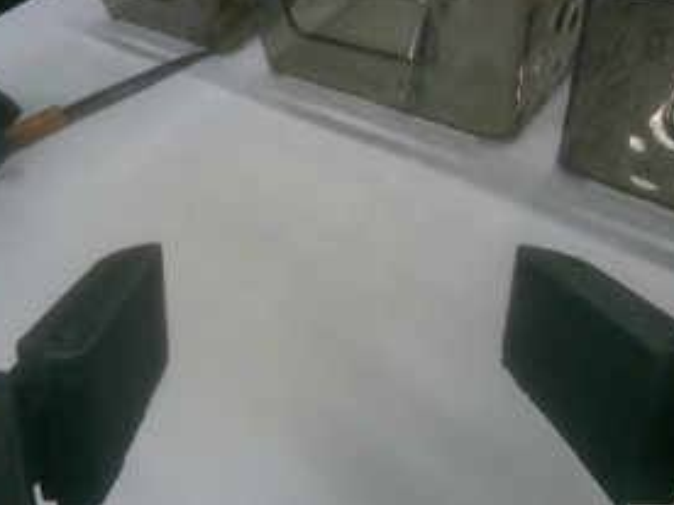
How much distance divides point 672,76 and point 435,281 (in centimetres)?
9.6

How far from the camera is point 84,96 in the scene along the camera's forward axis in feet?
1.070

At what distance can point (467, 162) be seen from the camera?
0.768 ft

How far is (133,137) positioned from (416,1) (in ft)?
0.555

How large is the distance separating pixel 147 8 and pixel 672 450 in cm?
37.7

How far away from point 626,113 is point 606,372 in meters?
0.138

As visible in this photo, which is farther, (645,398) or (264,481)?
(264,481)

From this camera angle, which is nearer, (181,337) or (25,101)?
(181,337)

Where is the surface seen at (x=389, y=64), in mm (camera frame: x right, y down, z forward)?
(23, -85, 241)

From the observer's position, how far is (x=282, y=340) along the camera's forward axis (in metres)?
0.193

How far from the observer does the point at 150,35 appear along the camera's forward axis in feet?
1.191

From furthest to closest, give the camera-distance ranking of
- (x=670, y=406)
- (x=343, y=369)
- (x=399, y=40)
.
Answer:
(x=399, y=40) → (x=343, y=369) → (x=670, y=406)

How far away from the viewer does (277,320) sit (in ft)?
0.649

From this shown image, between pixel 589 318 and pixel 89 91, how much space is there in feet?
1.103

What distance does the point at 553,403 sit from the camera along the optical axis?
0.090 m

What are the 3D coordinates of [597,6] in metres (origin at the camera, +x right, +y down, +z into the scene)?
(0.079, -0.075, 0.168)

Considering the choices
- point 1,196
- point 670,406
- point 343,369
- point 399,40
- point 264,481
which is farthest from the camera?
point 1,196

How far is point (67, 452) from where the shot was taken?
0.064 m

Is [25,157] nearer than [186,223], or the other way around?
[186,223]

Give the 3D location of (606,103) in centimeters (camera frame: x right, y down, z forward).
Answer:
(9.1, -5.1, 18.8)

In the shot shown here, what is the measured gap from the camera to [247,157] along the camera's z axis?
26.1 cm

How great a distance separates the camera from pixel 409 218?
0.220m

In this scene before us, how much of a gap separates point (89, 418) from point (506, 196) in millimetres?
189
